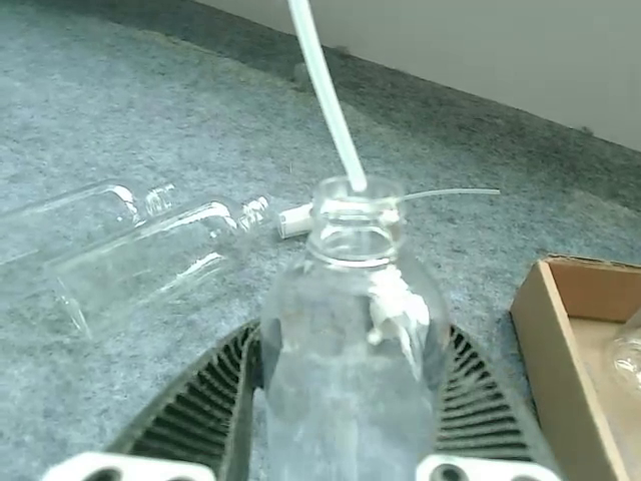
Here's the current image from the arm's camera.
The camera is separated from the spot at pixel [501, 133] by thirty-nine centimetres.
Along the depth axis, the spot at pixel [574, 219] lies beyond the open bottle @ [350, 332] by twenty-two centimetres.
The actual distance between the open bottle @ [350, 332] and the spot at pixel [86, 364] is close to sixteen centimetres.
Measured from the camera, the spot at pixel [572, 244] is thirty centimetres away.
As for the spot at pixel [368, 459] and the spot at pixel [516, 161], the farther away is the spot at pixel [516, 161].
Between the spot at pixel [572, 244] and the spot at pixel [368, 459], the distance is twenty-five centimetres.
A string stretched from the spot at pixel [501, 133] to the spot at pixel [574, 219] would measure eleven centimetres.
